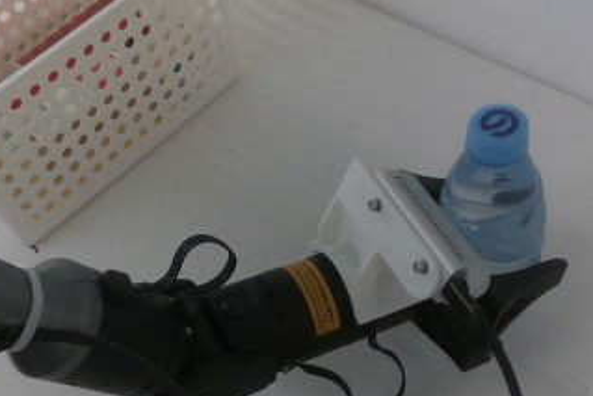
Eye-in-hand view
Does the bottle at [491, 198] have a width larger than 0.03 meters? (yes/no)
yes
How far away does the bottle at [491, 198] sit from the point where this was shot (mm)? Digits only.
447
